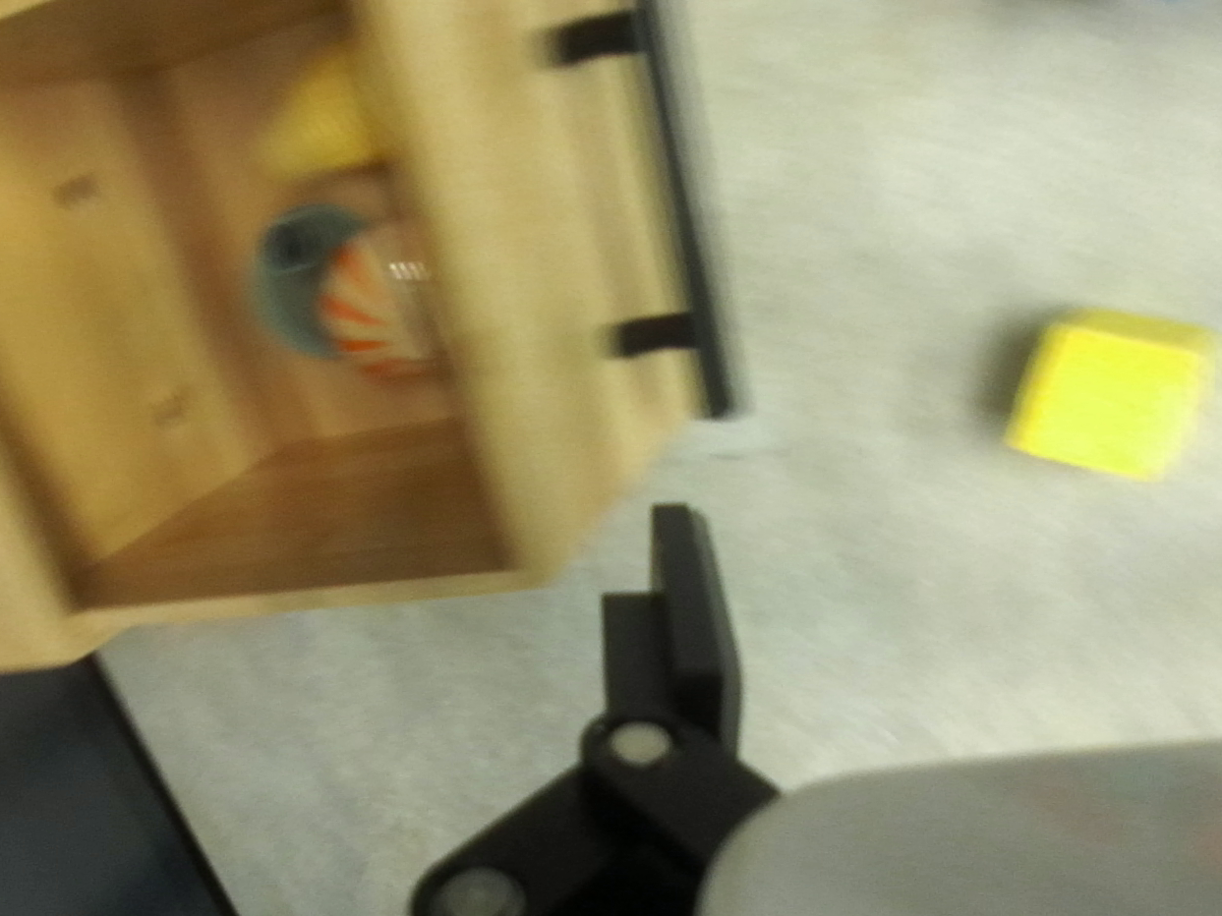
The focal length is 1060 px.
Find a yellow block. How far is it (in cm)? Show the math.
Pixel: (1115, 394)
Endpoints: (1094, 470), (1130, 314)
Size in pixels = √((1130 − 1094)² + (470 − 314)²) = 160 px
Real size ≈ 4.6 cm
Depth = focal length × real size / size in pixels = 1060 × 4.6 / 160 = 30.5 cm
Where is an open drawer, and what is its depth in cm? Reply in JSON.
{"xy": [517, 278], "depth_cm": 23.5}
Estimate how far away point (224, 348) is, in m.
0.390
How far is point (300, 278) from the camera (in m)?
0.365
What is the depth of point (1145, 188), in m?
0.300
